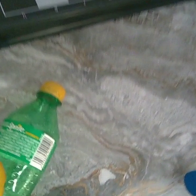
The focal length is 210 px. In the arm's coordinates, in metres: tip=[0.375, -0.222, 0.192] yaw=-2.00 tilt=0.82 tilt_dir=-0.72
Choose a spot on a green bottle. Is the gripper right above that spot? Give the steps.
Green bottle: at (24, 152)
Spot straight below the gripper: (60, 167)
Offset right in the picture ≈ -0.039 m
Offset up in the picture ≈ 0.014 m
Picture right, in the arm's axes = (cos(yaw), sin(yaw)) = (cos(-2.00), sin(-2.00)) = (-0.416, -0.909)
Picture up, in the arm's axes = (-sin(yaw), cos(yaw)) = (0.909, -0.416)
Move = offset right × picture right + offset up × picture up = -0.039 × (-0.416, -0.909) + 0.014 × (0.909, -0.416) = (0.029, 0.030) m
New position = tip + move = (0.375, -0.222) + (0.029, 0.030) = (0.404, -0.192) m
Length of the move = √(0.029² + 0.030²) = 0.042 m
Lined up (within 0.02 m)? 0.042 ≥ 0.02, so no
